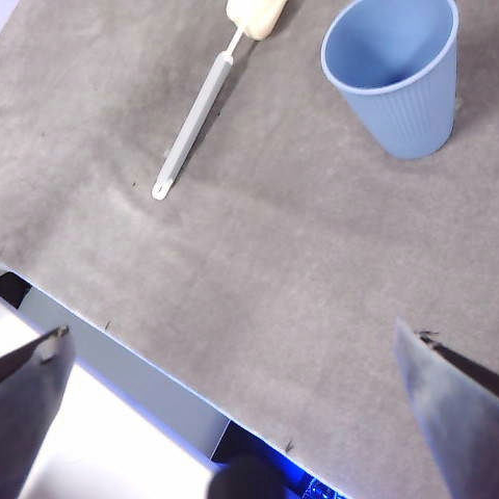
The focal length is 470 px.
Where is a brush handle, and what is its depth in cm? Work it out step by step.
Position in the image: (217, 73)
Endpoints: (156, 197), (228, 53)
Size in the image = √((228 − 156)² + (197 − 53)²) = 161 px
Physical size ≈ 16.6 cm
Depth = focal length × physical size / size in the image = 470 × 16.6 / 161 = 48.5 cm
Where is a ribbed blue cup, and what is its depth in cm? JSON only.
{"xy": [389, 51], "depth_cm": 34.8}
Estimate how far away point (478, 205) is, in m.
0.335
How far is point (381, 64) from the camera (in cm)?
35.7
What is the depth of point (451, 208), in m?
0.343
